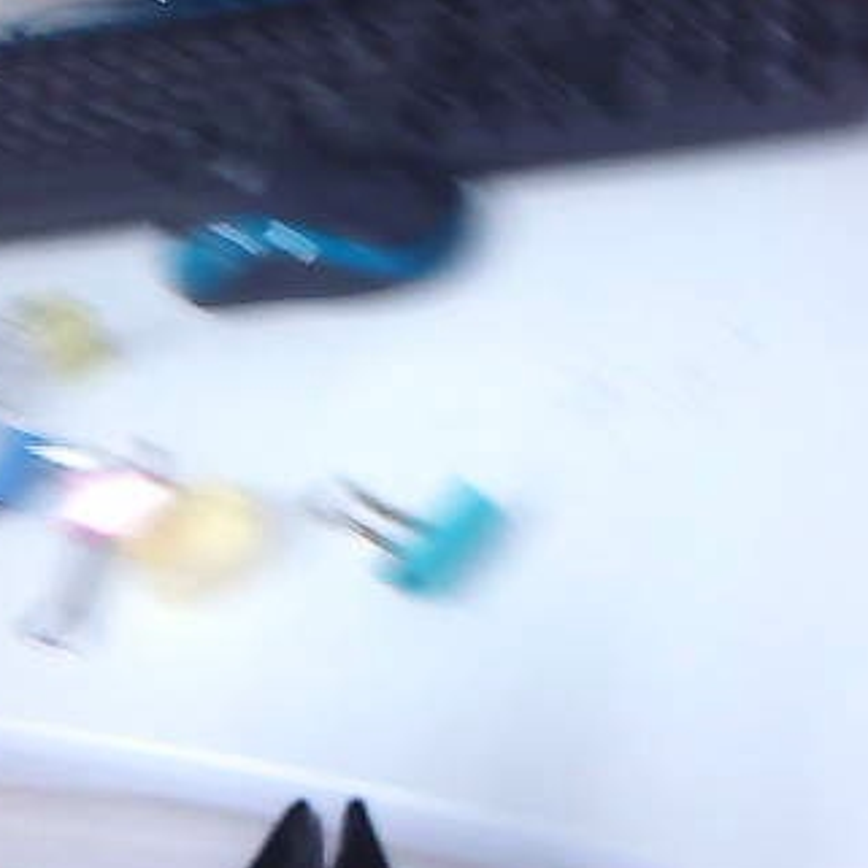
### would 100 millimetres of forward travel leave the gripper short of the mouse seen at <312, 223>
yes

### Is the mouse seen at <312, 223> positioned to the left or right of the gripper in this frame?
left

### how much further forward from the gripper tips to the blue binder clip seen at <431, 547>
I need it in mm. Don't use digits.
one hundred forty-two millimetres

